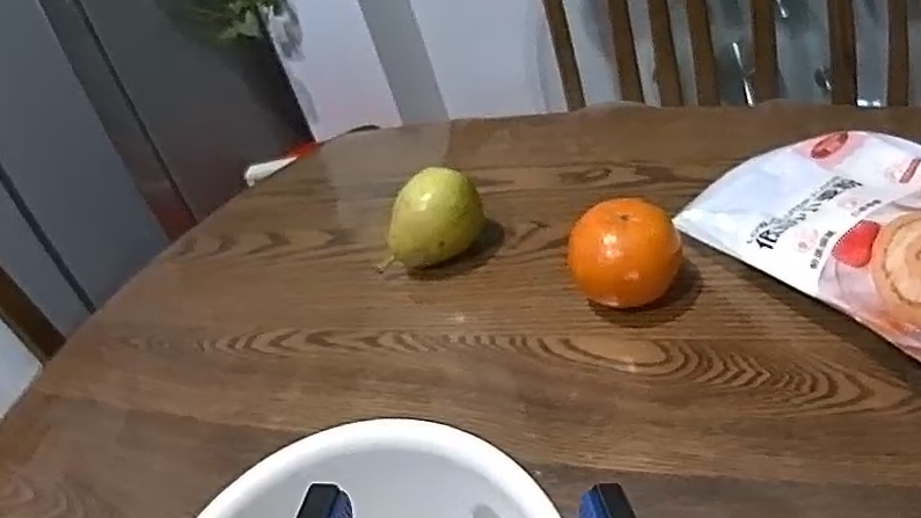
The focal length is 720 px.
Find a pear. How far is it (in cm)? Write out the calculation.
Pixel: (439, 219)
Edges: (421, 170), (442, 262)
Size in pixels = √((442 − 421)² + (262 − 170)²) = 94 px
Actual size ≈ 5.7 cm
Depth = focal length × actual size / size in pixels = 720 × 5.7 / 94 = 43.7 cm
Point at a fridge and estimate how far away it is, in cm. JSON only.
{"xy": [27, 61], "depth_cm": 100.4}
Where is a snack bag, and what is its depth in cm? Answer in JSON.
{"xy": [870, 224], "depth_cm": 31.3}
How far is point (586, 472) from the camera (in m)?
0.314
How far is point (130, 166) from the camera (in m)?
1.124
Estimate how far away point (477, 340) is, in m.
0.398
